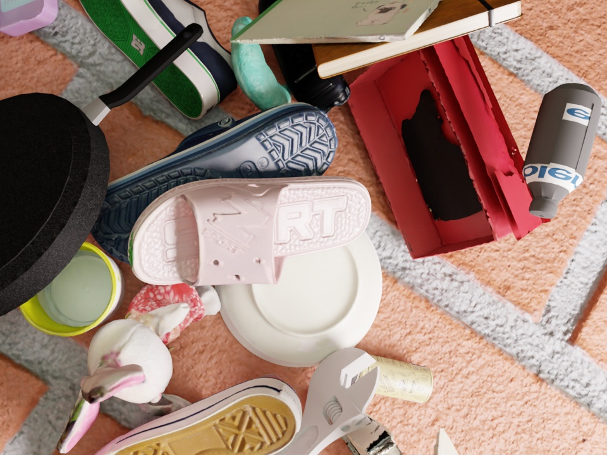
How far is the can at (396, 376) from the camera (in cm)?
60.4
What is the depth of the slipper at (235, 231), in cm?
52.7
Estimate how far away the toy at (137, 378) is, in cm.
52.9
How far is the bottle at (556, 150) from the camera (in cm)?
47.7
